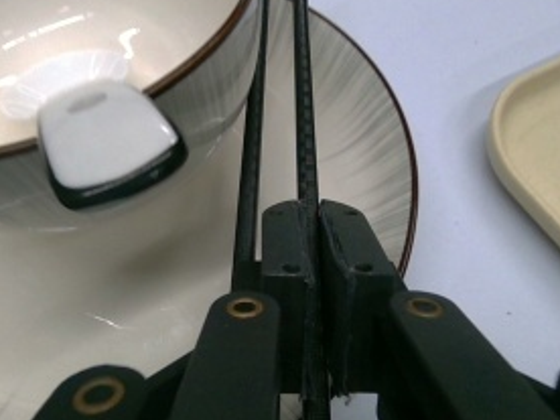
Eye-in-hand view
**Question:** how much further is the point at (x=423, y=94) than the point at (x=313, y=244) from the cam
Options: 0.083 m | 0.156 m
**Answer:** 0.083 m

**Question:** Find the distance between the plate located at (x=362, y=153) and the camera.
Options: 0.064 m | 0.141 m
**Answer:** 0.141 m

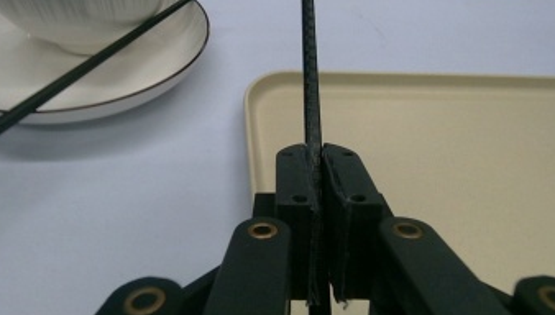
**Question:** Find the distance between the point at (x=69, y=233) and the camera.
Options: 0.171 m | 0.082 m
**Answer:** 0.171 m

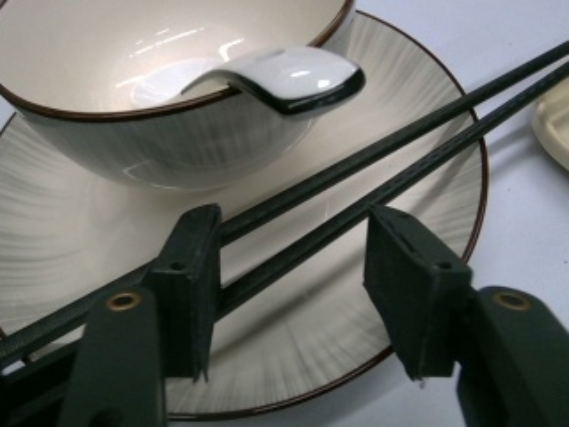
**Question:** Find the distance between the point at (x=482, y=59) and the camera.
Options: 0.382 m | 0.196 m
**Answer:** 0.196 m

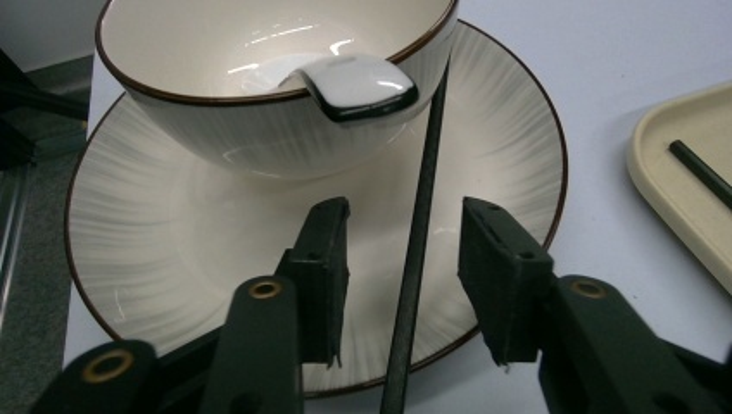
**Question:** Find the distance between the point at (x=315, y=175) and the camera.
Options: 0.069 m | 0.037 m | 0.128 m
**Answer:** 0.128 m

